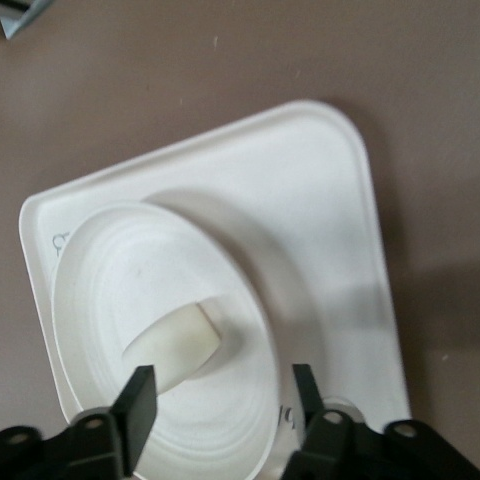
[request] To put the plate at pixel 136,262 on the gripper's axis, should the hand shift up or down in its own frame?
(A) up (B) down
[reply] A
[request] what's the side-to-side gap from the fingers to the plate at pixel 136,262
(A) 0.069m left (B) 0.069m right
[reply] A
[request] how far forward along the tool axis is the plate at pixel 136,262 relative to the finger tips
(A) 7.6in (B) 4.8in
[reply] B
